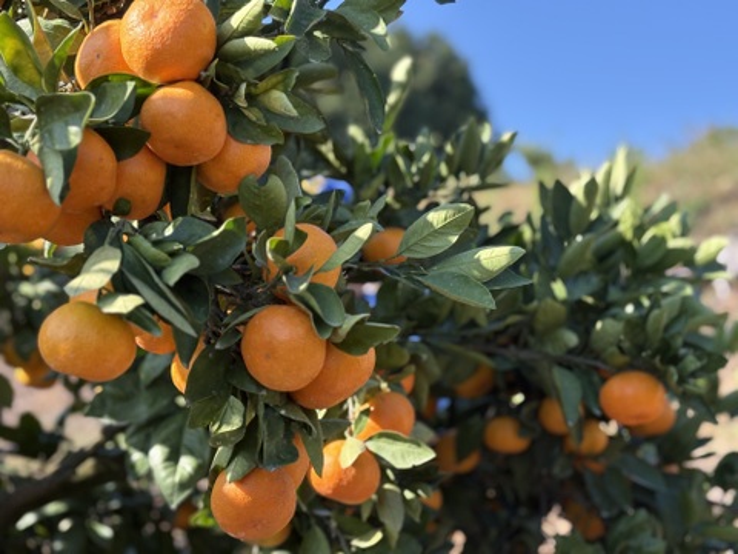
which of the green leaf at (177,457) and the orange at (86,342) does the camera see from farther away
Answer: The green leaf is the farther one.
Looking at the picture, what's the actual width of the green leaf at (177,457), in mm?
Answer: 52 mm
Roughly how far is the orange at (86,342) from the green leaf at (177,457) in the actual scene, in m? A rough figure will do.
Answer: Around 0.40 m, point to point.
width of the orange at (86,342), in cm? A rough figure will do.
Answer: 6 cm
